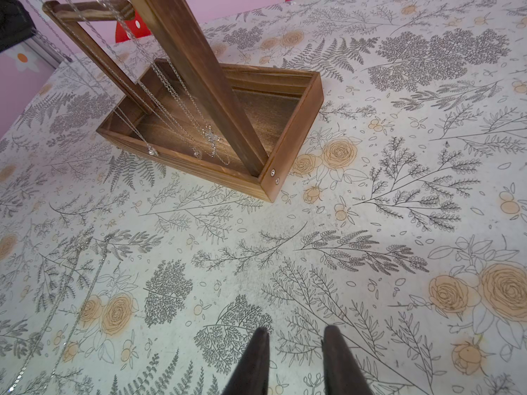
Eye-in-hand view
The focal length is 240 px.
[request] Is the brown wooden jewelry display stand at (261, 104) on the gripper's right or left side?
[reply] Confirmed: left.
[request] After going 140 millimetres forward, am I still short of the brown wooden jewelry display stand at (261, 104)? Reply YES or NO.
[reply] YES
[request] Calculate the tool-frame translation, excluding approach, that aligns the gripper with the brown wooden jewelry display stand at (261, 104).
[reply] Move 48 millimetres to the left and 59 millimetres up.
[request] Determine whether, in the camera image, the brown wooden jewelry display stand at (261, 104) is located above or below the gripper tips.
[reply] In the camera image, the brown wooden jewelry display stand at (261, 104) is above the gripper tips.
